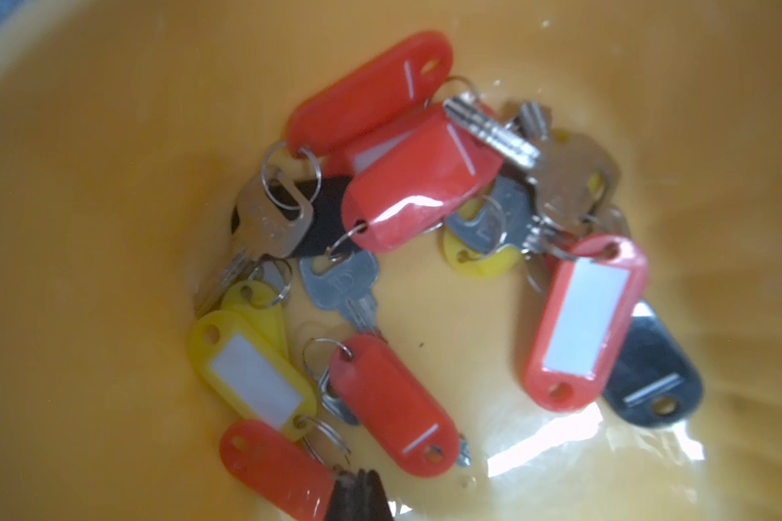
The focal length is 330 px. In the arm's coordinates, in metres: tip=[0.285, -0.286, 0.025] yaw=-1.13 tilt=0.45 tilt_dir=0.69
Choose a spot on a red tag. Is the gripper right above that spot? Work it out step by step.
Red tag: at (383, 394)
Spot straight below the gripper: (362, 454)
Error right in the image ≈ 0.007 m
Error up in the image ≈ 0.022 m
Image right, in the arm's axes = (cos(yaw), sin(yaw)) = (cos(-1.13), sin(-1.13)) = (0.427, -0.904)
Image up, in the arm's axes = (-sin(yaw), cos(yaw)) = (0.904, 0.427)
Move = error right × image right + error up × image up = 0.007 × (0.427, -0.904) + 0.022 × (0.904, 0.427) = (0.023, 0.003) m
Target = tip + move = (0.285, -0.286) + (0.023, 0.003) = (0.308, -0.283) m
Length of the move = √(0.023² + 0.003²) = 0.023 m
Lined up (within 0.02 m)? 0.023 ≥ 0.02, so no
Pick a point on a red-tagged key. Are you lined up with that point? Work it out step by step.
Red-tagged key: at (598, 286)
Spot straight below the gripper: (362, 454)
Error right in the image ≈ 0.065 m
Error up in the image ≈ 0.052 m
Image right, in the arm's axes = (cos(yaw), sin(yaw)) = (cos(-1.13), sin(-1.13)) = (0.427, -0.904)
Image up, in the arm's axes = (-sin(yaw), cos(yaw)) = (0.904, 0.427)
Move = error right × image right + error up × image up = 0.065 × (0.427, -0.904) + 0.052 × (0.904, 0.427) = (0.075, -0.037) m
Target = tip + move = (0.285, -0.286) + (0.075, -0.037) = (0.360, -0.323) m
Length of the move = √(0.075² + (-0.037)²) = 0.084 m
Lined up (within 0.02 m)? 0.084 ≥ 0.02, so no
